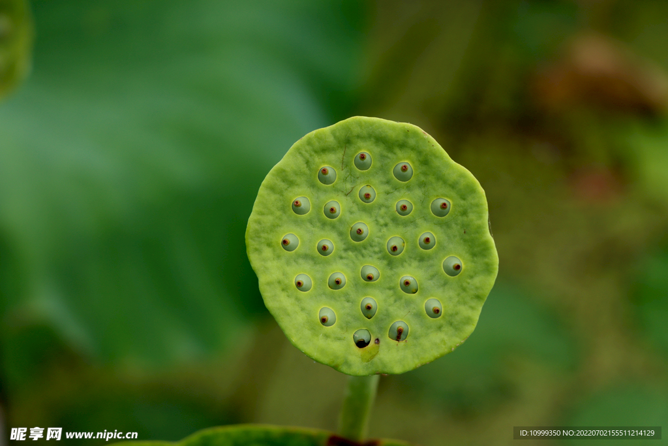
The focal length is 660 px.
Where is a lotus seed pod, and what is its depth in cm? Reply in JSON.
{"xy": [374, 247], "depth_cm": 25.1}
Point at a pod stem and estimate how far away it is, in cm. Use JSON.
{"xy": [357, 407], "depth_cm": 26.8}
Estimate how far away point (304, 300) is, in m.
0.243
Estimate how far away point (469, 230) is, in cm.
24.2
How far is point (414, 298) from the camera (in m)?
0.248
